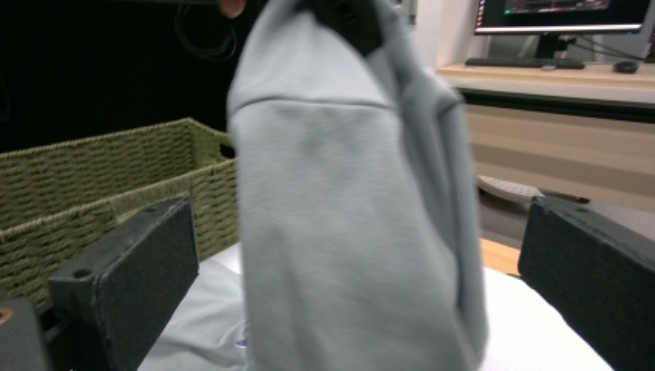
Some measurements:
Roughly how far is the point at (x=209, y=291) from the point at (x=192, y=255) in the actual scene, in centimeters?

31.3 centimeters

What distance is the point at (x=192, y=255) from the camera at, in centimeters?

9.0 centimeters

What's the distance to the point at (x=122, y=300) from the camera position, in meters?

0.063 meters

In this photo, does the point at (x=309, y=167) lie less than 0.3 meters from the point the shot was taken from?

yes

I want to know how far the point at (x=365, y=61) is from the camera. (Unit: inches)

6.4 inches

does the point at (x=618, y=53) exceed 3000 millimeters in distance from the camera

no

